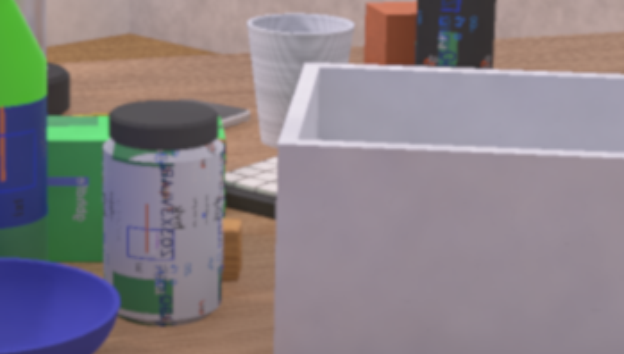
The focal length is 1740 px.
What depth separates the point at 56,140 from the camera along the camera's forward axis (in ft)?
3.444

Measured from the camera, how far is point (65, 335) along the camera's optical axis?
92.8 cm

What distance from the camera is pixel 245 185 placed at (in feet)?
3.897

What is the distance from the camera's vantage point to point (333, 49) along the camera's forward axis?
1322mm

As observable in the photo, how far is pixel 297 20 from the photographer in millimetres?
1385

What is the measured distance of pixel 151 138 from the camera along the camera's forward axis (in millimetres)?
939

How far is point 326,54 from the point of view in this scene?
132.0 cm

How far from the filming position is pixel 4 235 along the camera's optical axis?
97.8cm

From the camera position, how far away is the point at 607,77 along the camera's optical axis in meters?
1.064

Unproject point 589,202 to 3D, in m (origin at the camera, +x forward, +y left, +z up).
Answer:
(0.889, -0.141, -0.013)
